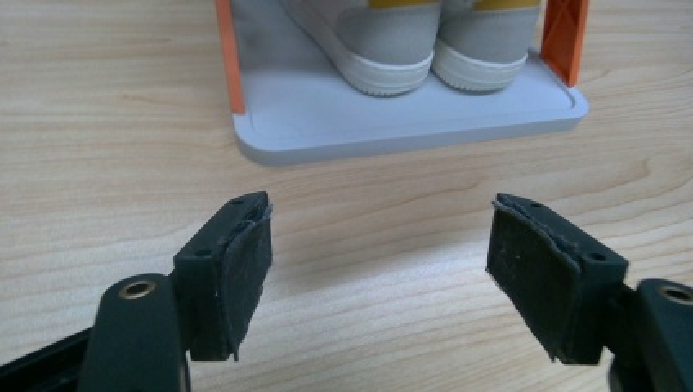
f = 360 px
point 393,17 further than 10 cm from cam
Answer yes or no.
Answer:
yes
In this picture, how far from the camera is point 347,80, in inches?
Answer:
approximately 9 in
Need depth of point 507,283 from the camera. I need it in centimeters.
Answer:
approximately 9 cm
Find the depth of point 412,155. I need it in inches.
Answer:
approximately 8 in
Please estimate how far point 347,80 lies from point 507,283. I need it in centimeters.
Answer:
approximately 18 cm
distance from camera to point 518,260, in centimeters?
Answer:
approximately 8 cm
